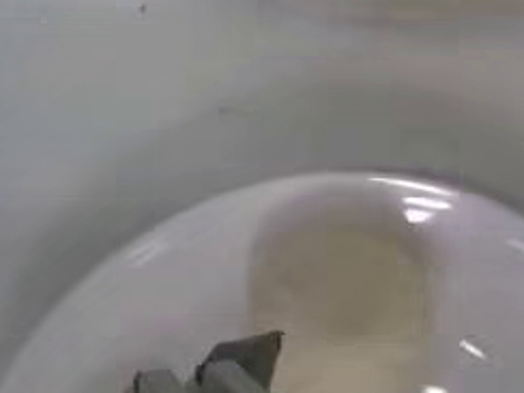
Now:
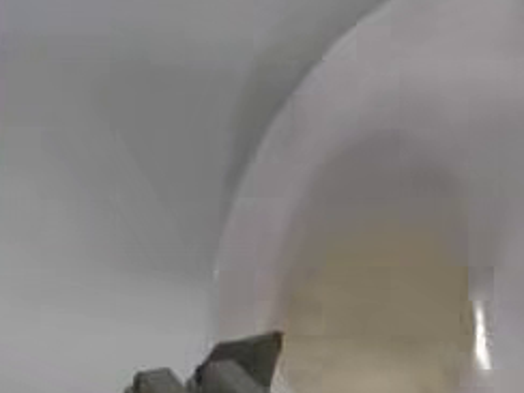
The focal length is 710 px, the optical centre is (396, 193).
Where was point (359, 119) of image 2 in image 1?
[101, 352]
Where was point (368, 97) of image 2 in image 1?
[109, 331]
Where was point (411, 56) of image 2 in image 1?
[149, 290]
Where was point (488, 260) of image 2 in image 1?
out of view
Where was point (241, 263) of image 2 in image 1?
out of view
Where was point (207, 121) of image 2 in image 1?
out of view
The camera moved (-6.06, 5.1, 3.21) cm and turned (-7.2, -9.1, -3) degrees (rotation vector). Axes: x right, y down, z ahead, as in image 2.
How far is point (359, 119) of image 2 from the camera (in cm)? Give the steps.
Match in image 1: (101, 352)
Lens distortion: small
Corrected for the turn = (101, 352) rotated by (7.2, 9.1, 3) degrees = (225, 243)
Parallax in x = 225 - 359 = -134 px
Pixels from centre = 225 - 396 = -171 px
Depth = (focal length * move right - pixels from centre * move ahead) / parallax = (710 * (-6.06) - (-171) * 3.21) / (-134) = (-4302.6 - (-548.91)) / (-134) = -3753.69 / (-134) = 28.0 cm
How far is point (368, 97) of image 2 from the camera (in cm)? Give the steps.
Match in image 1: (109, 331)
Lens distortion: small
Corrected for the turn = (109, 331) rotated by (7.2, 9.1, 3) degrees = (232, 224)
Parallax in x = 232 - 368 = -136 px
Pixels from centre = 232 - 396 = -164 px
Depth = (focal length * move right - pixels from centre * move ahead) / parallax = (710 * (-6.06) - (-164) * 3.21) / (-136) = (-4302.6 - (-526.44)) / (-136) = -3776.16 / (-136) = 27.8 cm
